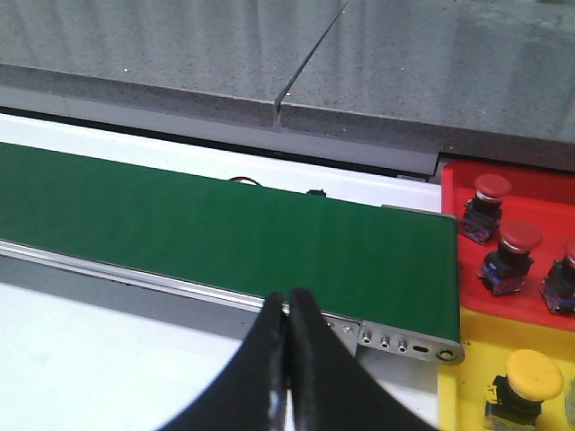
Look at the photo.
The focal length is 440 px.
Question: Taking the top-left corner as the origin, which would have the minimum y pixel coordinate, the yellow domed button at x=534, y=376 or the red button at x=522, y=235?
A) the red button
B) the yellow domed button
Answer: A

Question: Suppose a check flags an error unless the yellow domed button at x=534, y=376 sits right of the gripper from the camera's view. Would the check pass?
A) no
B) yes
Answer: B

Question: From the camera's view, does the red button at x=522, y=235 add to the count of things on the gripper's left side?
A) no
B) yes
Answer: A

